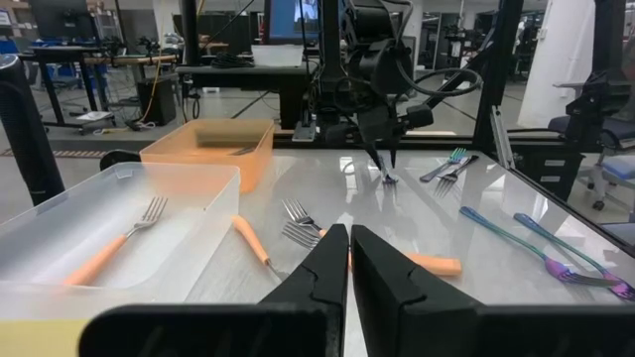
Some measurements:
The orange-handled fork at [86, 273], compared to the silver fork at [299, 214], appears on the left side in the image.
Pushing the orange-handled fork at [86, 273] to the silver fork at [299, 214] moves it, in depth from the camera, farther
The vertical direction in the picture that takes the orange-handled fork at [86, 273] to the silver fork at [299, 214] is up.
